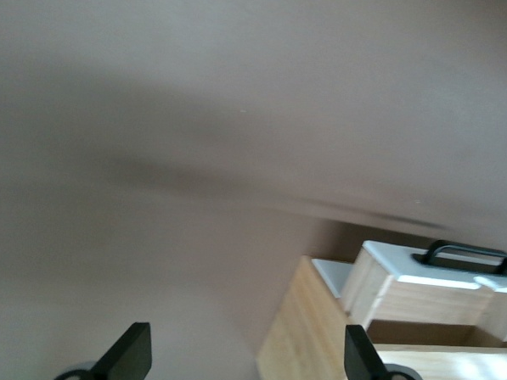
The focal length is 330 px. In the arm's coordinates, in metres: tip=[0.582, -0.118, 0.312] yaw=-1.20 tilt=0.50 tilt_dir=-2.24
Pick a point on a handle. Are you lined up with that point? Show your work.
Handle: at (438, 245)
Where the gripper would land: (195, 141)
Offset right in the image ≈ 0.290 m
Offset up in the image ≈ -0.130 m
Image right, in the arm's axes = (cos(yaw), sin(yaw)) = (cos(-1.20), sin(-1.20)) = (0.362, -0.932)
Image up, in the arm's axes = (-sin(yaw), cos(yaw)) = (0.932, 0.362)
Move = offset right × image right + offset up × image up = 0.290 × (0.362, -0.932) + (-0.130) × (0.932, 0.362) = (-0.016, -0.317) m
Goal = tip + move = (0.582, -0.118) + (-0.016, -0.317) = (0.566, -0.435) m
Distance to move = √((-0.016)² + (-0.317)²) = 0.317 m
Lined up (within 0.02 m)? 0.317 ≥ 0.02, so no
